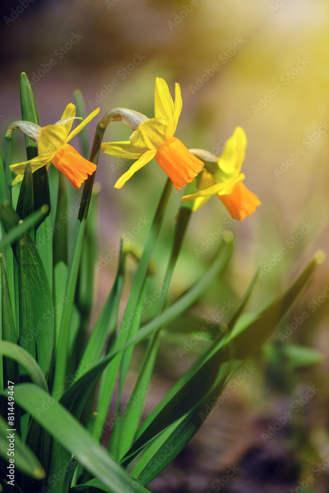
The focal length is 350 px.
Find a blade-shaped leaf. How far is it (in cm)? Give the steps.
Position in the image: (211, 366)
Opposite edges: (122, 462), (322, 261)
Apparent span = sqrt((322 - 122)**2 + (462 - 261)**2) = 284 px
Physical span ~ 15.9 cm
Depth = focal length * physical span / apparent span = 350 * 15.9 / 284 = 19.6 cm
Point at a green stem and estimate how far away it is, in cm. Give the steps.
Position in the image: (78, 244)
Opposite edges: (52, 388), (112, 110)
Apparent span = sqrt((112 - 52)**2 + (388 - 110)**2) = 284 px
Physical span ~ 15.4 cm
Depth = focal length * physical span / apparent span = 350 * 15.4 / 284 = 19.0 cm
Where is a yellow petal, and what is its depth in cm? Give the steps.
Position in the image: (216, 189)
Opposite edges: (182, 200), (244, 179)
Apparent span = sqrt((244 - 182)**2 + (200 - 179)**2) = 65 px
Physical span ~ 3.5 cm
Depth = focal length * physical span / apparent span = 350 * 3.5 / 65 = 18.8 cm
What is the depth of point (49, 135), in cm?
16.0
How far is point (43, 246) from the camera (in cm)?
19.1
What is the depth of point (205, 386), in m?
0.192
